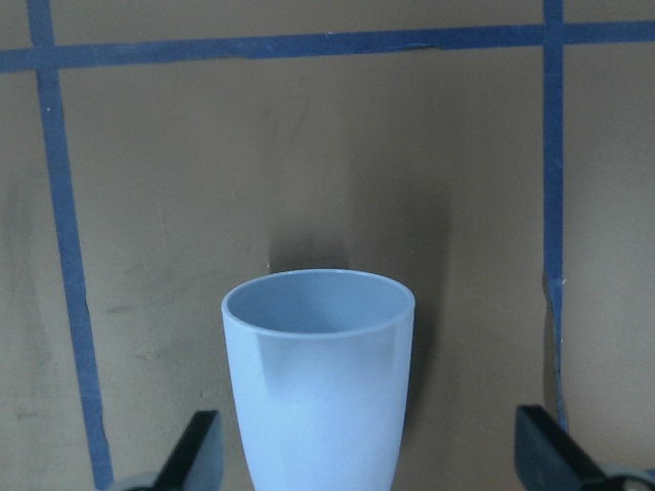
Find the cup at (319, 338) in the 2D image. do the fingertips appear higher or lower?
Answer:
lower
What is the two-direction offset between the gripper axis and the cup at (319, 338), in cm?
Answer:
1.5 cm left, 2.5 cm up
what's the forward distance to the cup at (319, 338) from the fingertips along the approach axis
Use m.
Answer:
0.007 m
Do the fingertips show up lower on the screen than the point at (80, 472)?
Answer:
no
